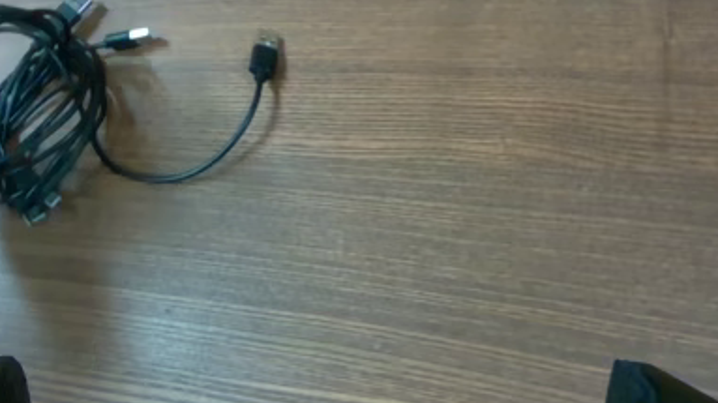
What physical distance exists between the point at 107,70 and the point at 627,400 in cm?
36.0

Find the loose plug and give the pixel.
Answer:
[267,57]

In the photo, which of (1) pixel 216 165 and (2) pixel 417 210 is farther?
(1) pixel 216 165

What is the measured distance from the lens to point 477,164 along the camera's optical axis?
31.2 cm

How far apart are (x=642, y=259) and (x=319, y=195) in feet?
0.513

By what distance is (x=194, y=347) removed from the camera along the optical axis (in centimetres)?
30.7

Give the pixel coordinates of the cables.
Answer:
(34, 104)

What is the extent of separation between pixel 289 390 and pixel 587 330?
0.139 m

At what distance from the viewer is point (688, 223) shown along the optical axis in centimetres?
28.5

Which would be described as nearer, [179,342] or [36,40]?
[179,342]

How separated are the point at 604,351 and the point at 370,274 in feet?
0.360

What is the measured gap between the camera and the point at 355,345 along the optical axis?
0.294m

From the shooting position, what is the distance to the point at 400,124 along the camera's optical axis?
12.83 inches

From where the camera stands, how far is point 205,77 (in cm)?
35.8

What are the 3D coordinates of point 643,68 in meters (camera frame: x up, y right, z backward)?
(0.068, 0.144, -0.312)

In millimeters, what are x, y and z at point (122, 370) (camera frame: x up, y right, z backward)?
(-86, -122, -310)

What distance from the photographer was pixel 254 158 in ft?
1.098

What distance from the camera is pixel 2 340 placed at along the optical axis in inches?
12.89

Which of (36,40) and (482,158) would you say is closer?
(482,158)
